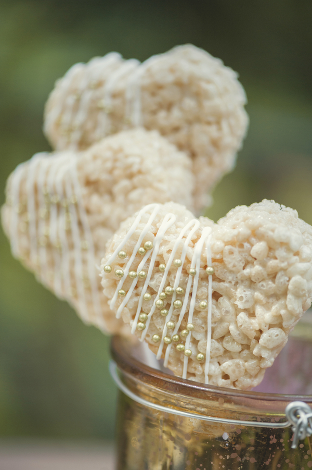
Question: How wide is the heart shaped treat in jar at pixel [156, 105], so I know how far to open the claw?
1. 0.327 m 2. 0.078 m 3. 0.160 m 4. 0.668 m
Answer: 2

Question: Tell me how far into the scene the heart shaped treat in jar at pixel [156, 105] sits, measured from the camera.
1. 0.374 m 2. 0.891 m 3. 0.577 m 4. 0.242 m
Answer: 4

